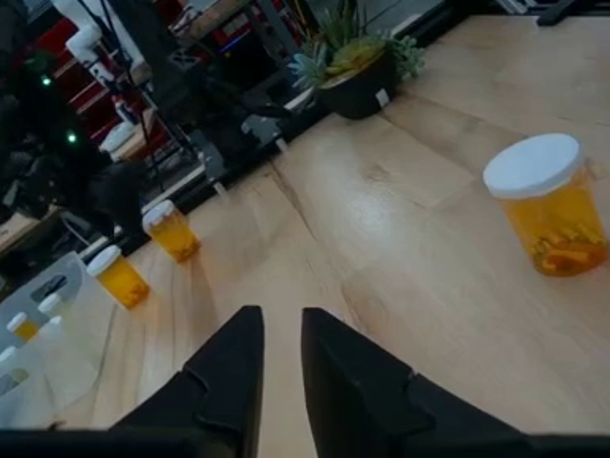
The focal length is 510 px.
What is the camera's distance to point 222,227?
2.074 feet

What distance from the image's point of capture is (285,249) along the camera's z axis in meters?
0.494

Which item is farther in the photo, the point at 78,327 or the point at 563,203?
the point at 78,327

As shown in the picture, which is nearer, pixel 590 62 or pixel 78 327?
pixel 590 62

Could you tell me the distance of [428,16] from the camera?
29.47 inches

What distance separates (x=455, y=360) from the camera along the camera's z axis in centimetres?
28.7

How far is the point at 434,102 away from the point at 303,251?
0.234 metres

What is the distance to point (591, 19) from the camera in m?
0.528

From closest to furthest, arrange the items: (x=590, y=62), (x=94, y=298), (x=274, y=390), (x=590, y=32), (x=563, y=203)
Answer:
(x=563, y=203), (x=274, y=390), (x=590, y=62), (x=590, y=32), (x=94, y=298)

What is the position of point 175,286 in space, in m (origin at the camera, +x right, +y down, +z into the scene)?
(-0.148, 0.065, 0.568)

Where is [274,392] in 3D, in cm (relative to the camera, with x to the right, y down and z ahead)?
(-2.1, 10.9, 34.0)

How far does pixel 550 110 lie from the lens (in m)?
0.439

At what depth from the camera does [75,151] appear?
0.484 meters

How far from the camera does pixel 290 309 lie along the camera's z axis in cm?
40.8

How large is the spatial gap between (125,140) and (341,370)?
2.350 m

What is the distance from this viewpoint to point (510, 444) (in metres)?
0.041

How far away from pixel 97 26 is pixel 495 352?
2.365 m

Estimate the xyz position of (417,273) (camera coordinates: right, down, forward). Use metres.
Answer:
(0.076, 0.031, 0.364)

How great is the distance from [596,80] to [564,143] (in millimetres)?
212

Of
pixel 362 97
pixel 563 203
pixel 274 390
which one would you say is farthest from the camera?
pixel 362 97

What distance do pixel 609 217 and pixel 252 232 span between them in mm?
343

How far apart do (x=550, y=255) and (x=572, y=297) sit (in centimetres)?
2.4

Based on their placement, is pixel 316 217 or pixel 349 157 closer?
pixel 316 217
